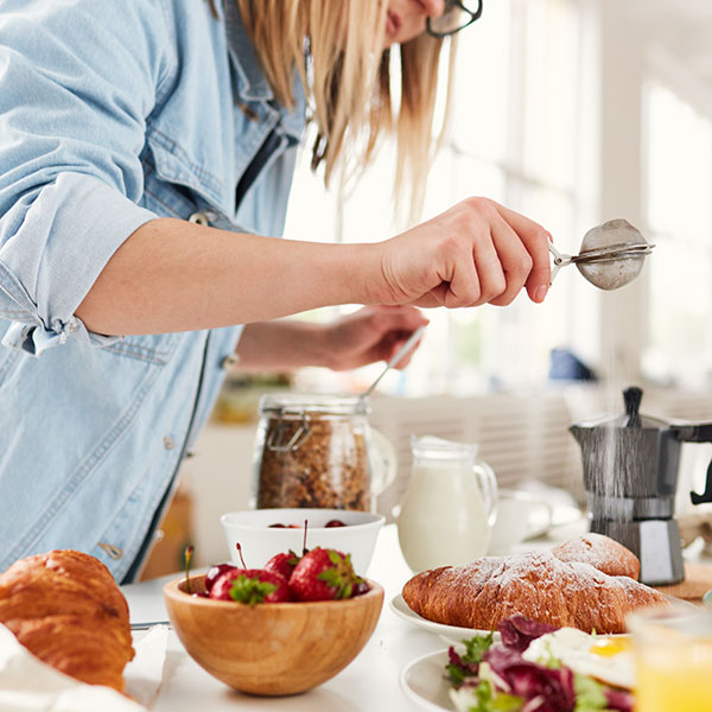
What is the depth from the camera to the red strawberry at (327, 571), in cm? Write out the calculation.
Opposite edges: (288, 582), (365, 582)
Actual size across the line of sight: about 5.5 cm
Size in the image = 365 - 288 = 77 px
Focal length: about 850 px
Depth = focal length * actual size / size in the image = 850 * 5.5 / 77 = 60.7 cm
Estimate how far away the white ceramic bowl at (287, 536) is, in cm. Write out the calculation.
Opposite edges: (223, 531), (377, 542)
Actual size across the line of sight: about 15.8 cm
Size in the image = sqrt((377 - 223)^2 + (542 - 531)^2) = 154 px
Depth = focal length * actual size / size in the image = 850 * 15.8 / 154 = 87.2 cm
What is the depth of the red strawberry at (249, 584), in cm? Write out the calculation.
Opposite edges: (210, 588), (289, 590)
Actual size across the line of sight: about 5.6 cm
Size in the image = sqrt((289 - 210)^2 + (590 - 588)^2) = 79 px
Depth = focal length * actual size / size in the image = 850 * 5.6 / 79 = 60.3 cm
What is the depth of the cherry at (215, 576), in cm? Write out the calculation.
Opposite edges: (205, 591), (234, 565)
Actual size across the line of sight: about 2.9 cm
Size in the image = sqrt((234 - 205)^2 + (591 - 565)^2) = 39 px
Depth = focal length * actual size / size in the image = 850 * 2.9 / 39 = 63.2 cm
